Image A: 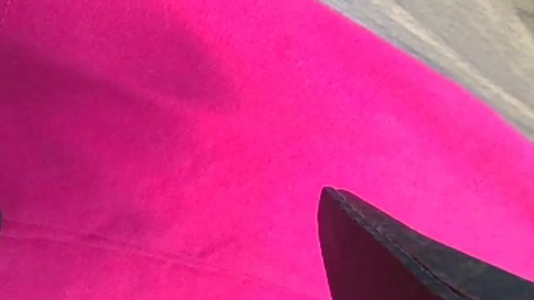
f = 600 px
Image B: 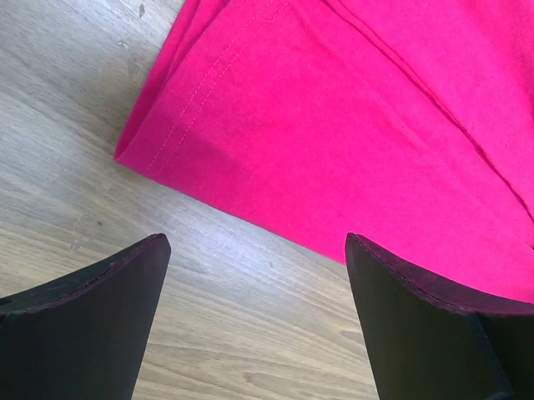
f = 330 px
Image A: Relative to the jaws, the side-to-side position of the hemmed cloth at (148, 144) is 0.003 metres to the left.
